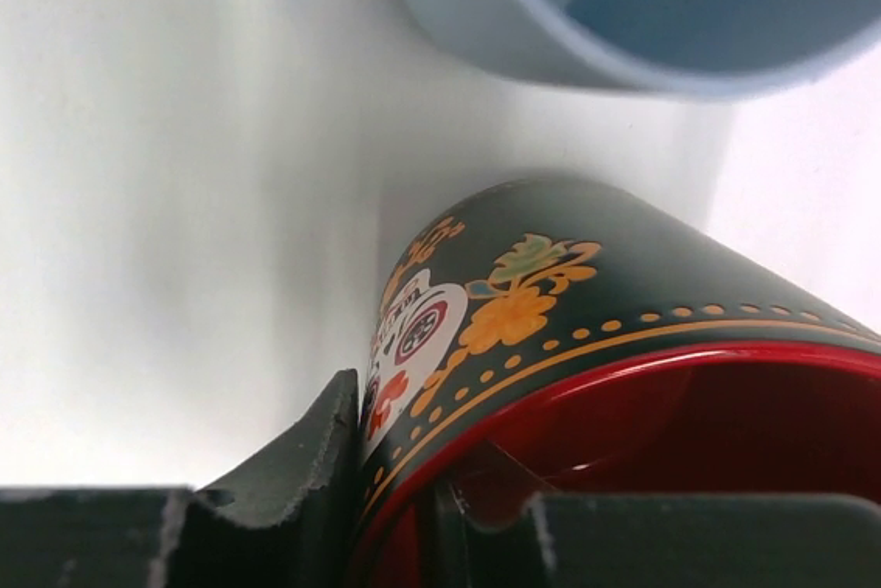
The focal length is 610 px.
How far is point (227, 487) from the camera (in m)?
0.083
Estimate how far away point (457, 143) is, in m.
0.179
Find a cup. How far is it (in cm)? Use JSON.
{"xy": [572, 343], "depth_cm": 8.4}
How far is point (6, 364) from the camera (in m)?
0.182
